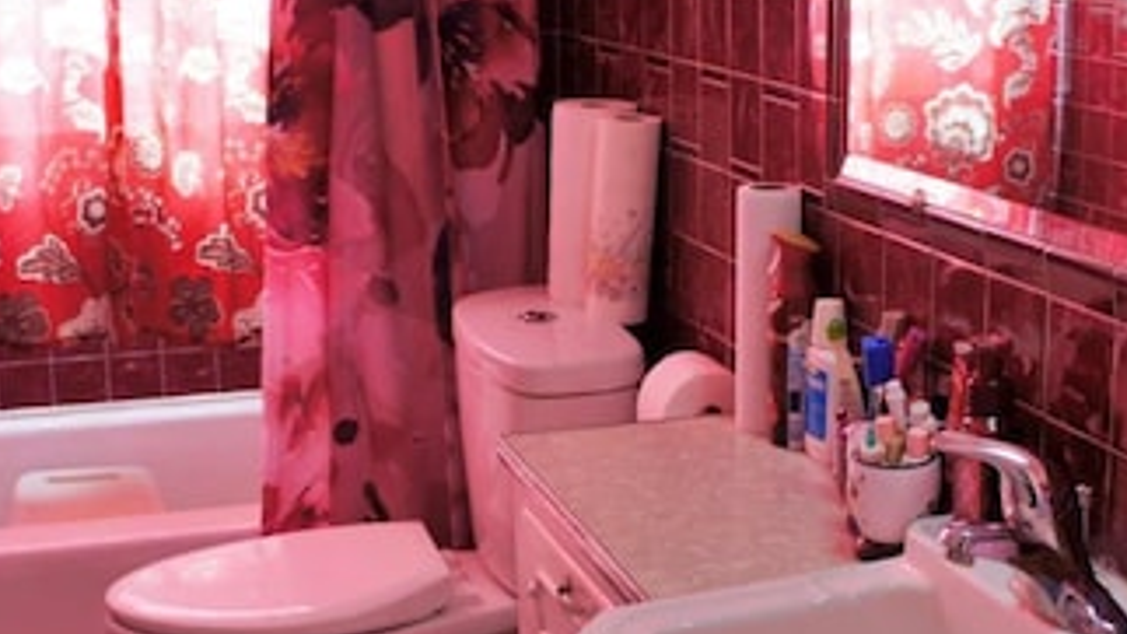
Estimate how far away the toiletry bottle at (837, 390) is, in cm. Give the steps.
Edges: (832, 298), (838, 485)
Actual size ≈ 21.3 cm
Size in the image = √((838 - 832)² + (485 - 298)²) = 187 px
Focal length ≈ 1870 px
Depth = focal length × actual size / size in the image = 1870 × 21.3 / 187 = 213.0 cm
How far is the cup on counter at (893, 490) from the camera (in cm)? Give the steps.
Edges: (864, 423), (864, 557)
Actual size ≈ 13.7 cm
Size in the image = 557 - 423 = 134 px
Depth = focal length × actual size / size in the image = 1870 × 13.7 / 134 = 191.2 cm
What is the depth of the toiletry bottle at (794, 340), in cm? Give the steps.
Edges: (795, 233), (780, 445)
Actual size ≈ 26.2 cm
Size in the image = √((795 - 780)² + (445 - 233)²) = 213 px
Depth = focal length × actual size / size in the image = 1870 × 26.2 / 213 = 230.0 cm
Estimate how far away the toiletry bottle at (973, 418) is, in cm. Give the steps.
Edges: (978, 337), (973, 524)
Actual size ≈ 19.1 cm
Size in the image = √((978 - 973)² + (524 - 337)²) = 187 px
Depth = focal length × actual size / size in the image = 1870 × 19.1 / 187 = 191.0 cm
